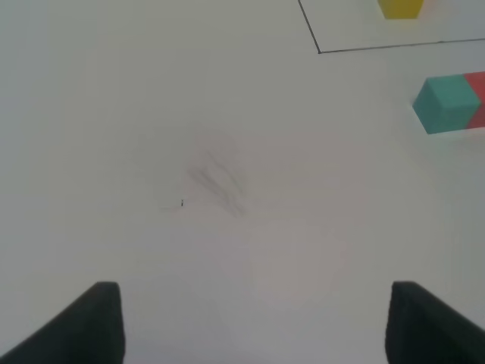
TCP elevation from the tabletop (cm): 23
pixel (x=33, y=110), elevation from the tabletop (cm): 0
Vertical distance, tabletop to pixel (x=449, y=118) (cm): 2
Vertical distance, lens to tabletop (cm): 35
